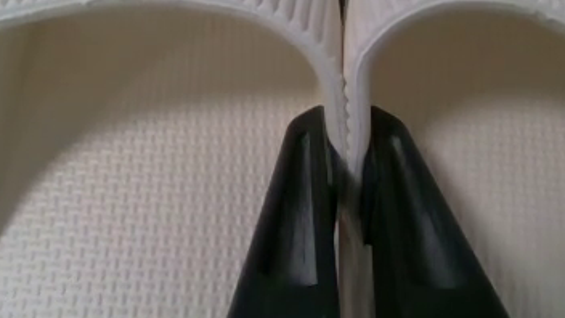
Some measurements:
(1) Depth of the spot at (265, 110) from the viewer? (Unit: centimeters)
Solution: 20.7
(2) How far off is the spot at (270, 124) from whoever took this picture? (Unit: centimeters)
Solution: 20.7
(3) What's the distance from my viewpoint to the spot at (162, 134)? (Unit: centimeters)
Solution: 21.1
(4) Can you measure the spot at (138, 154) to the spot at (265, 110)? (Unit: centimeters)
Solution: 5.3
